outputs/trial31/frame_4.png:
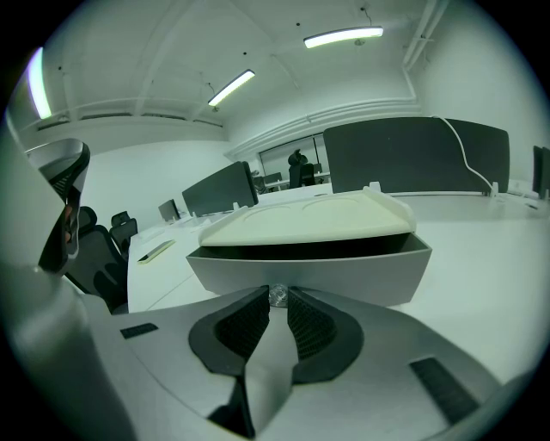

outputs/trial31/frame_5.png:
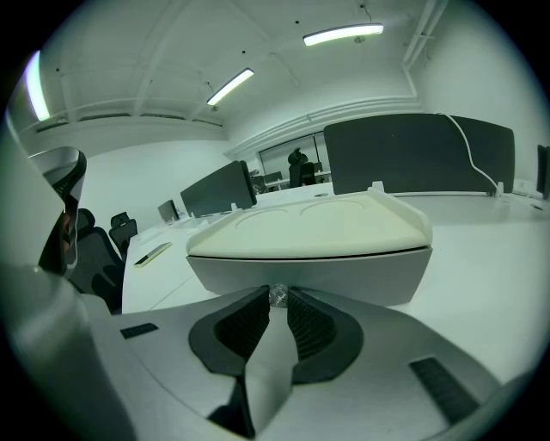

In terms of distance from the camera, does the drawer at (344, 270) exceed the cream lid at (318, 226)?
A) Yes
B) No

B

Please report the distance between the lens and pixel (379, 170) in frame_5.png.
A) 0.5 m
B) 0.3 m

B

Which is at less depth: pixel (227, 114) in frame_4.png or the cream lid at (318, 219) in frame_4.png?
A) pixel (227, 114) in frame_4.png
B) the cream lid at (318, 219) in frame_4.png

B

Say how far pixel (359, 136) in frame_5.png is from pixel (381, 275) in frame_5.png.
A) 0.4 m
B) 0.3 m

A

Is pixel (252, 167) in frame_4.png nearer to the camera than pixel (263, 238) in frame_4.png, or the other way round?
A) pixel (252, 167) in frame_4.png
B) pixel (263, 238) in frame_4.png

B

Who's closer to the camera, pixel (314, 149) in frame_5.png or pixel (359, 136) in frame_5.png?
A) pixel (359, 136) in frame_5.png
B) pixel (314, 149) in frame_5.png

A

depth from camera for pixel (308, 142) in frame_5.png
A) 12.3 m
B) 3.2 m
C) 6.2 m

B

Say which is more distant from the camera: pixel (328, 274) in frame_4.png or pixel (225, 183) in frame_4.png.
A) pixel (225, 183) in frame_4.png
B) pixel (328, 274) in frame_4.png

A

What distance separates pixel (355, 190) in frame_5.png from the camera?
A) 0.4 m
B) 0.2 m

A

